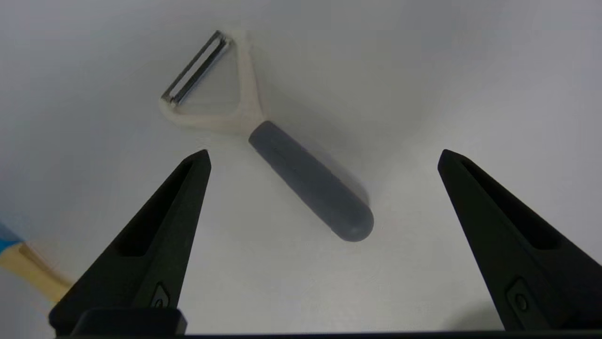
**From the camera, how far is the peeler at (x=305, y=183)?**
163 millimetres

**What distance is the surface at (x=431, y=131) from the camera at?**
176 millimetres

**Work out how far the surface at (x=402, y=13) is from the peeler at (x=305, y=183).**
111 millimetres

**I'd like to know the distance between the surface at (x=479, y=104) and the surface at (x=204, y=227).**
180 millimetres

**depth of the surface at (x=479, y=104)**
173 millimetres

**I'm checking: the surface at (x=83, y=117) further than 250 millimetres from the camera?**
no

